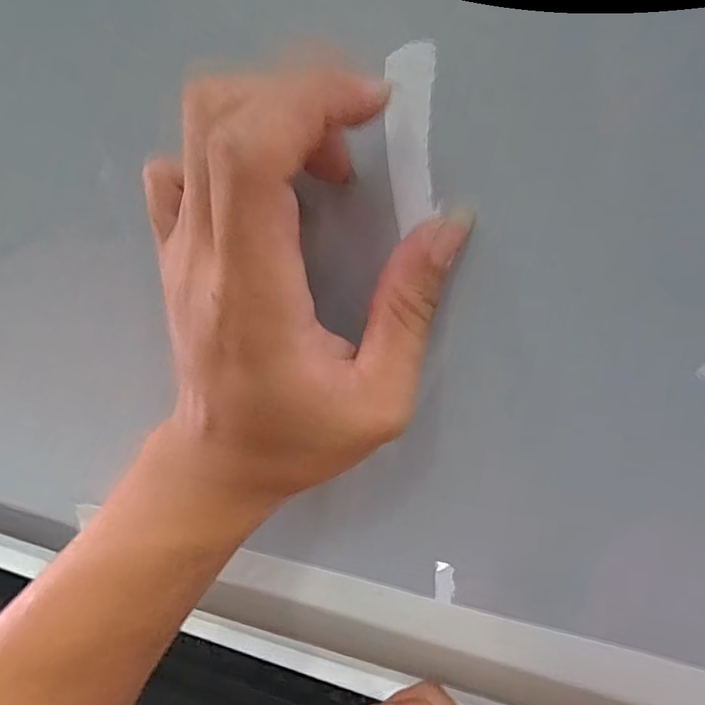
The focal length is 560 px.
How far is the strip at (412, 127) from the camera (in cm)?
16.9
